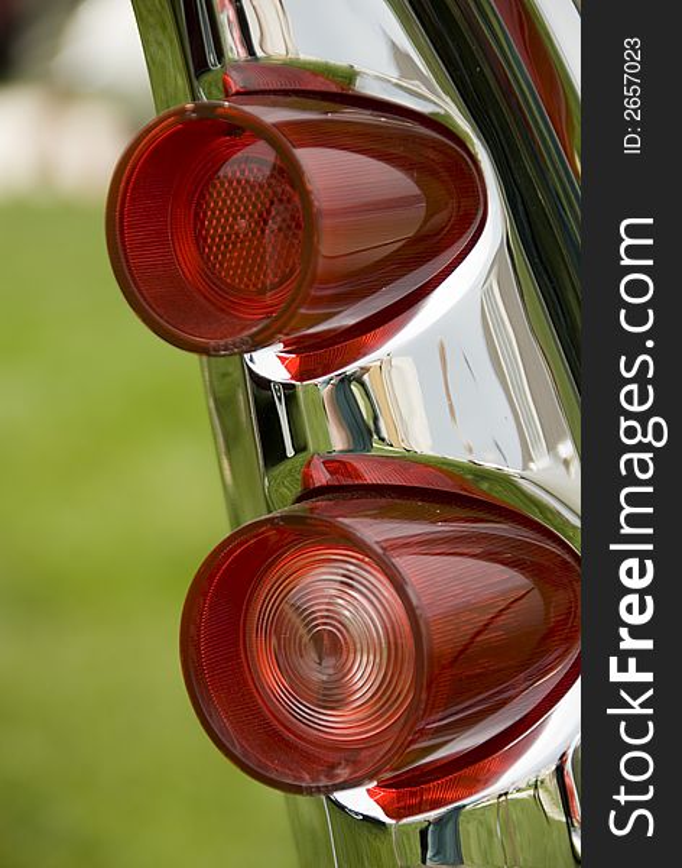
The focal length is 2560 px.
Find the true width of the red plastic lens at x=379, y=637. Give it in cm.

10.2 centimeters

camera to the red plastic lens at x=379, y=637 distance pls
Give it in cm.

90.5 centimeters

